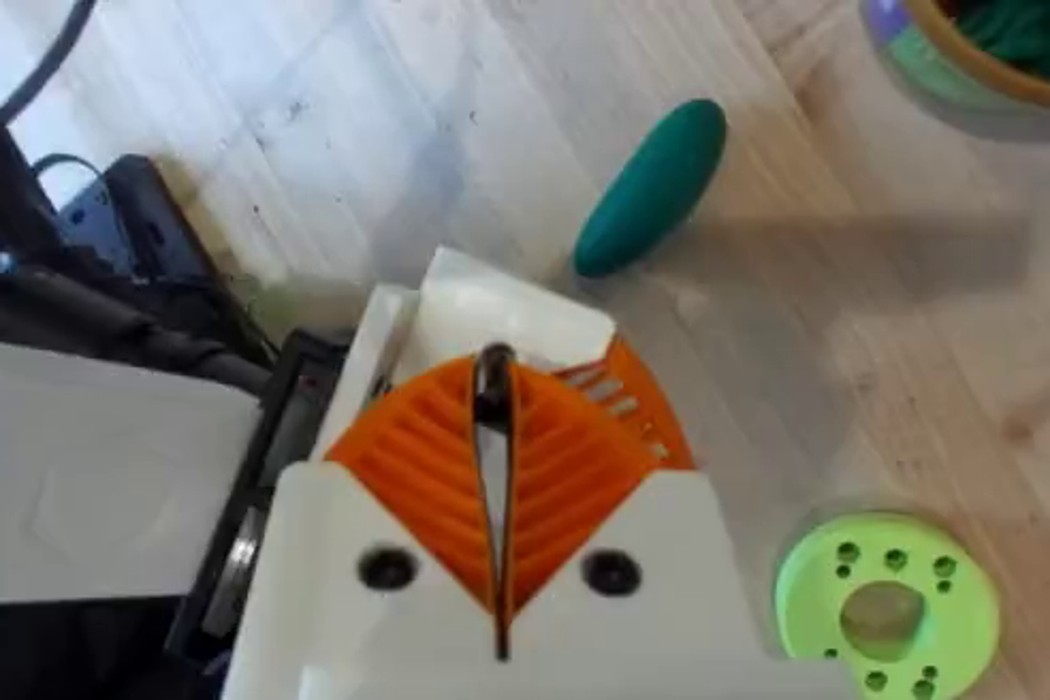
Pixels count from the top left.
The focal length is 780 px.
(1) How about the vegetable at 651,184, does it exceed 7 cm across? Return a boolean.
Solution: false
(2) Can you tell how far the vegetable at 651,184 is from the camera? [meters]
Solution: 0.328 m
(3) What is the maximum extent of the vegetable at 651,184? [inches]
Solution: 3.5 in
